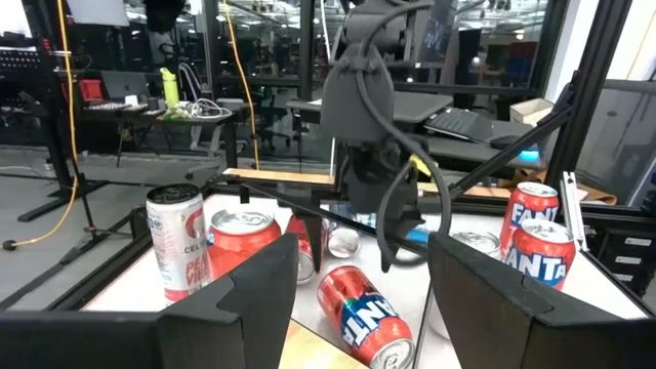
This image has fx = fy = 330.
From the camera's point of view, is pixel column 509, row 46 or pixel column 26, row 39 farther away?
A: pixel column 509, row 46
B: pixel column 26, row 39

A

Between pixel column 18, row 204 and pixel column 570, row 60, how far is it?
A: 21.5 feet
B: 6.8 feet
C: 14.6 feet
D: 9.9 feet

C

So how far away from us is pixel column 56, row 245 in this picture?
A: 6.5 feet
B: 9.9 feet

A

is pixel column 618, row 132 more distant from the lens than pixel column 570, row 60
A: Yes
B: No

B

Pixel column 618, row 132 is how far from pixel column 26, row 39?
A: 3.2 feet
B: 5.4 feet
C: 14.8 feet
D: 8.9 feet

D

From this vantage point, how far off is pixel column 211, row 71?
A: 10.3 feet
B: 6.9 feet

A

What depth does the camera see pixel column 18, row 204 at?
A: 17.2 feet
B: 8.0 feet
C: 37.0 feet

B

